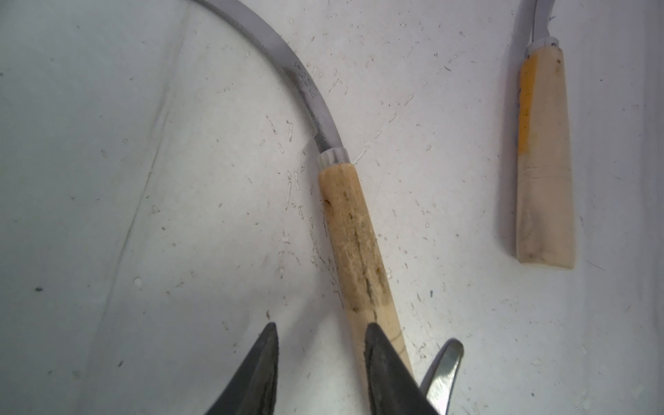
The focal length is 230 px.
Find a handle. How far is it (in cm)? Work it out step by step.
Pixel: (545, 208)
Endpoints: (545, 46), (545, 264)
Apparent span = 264 − 46 = 218 px
True span ≈ 12.6 cm
Distance = focal length × true span ÷ apparent span = 230 × 12.6 ÷ 218 = 13.3 cm
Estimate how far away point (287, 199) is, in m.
0.128
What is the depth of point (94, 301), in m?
0.109
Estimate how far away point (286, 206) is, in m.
0.127
